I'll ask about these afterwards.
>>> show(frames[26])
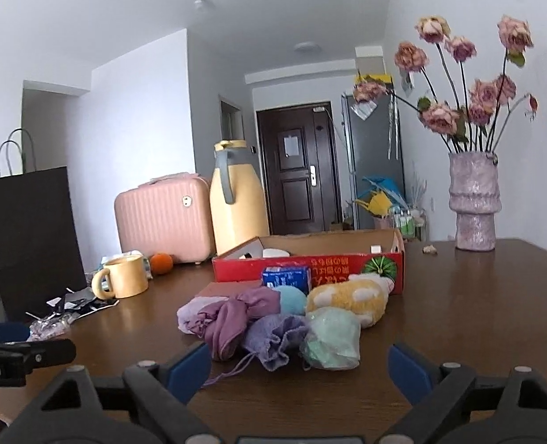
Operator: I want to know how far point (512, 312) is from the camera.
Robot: Approx. 13.6 inches
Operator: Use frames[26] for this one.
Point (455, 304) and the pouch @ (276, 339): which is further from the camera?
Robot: Point (455, 304)
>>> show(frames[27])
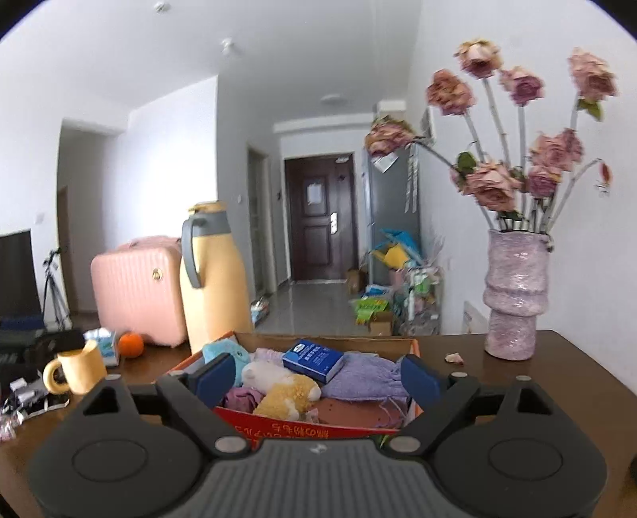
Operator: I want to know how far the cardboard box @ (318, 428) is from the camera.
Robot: Approx. 10.0 inches
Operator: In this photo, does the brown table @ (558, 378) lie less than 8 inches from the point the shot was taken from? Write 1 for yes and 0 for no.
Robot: 0
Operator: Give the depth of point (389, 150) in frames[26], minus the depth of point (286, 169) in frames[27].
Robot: -58.8 inches
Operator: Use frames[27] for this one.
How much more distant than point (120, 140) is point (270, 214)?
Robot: Approx. 55.4 inches
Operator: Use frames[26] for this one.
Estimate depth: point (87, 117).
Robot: Approx. 128.4 inches
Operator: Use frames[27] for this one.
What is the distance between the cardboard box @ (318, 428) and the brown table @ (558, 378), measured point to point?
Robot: Approx. 16.3 inches
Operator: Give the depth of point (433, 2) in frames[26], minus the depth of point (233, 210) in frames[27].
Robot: -71.9 inches
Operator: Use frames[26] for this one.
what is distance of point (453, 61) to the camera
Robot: Approx. 46.0 inches
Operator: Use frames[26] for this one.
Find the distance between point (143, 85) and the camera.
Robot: Approx. 119.7 inches
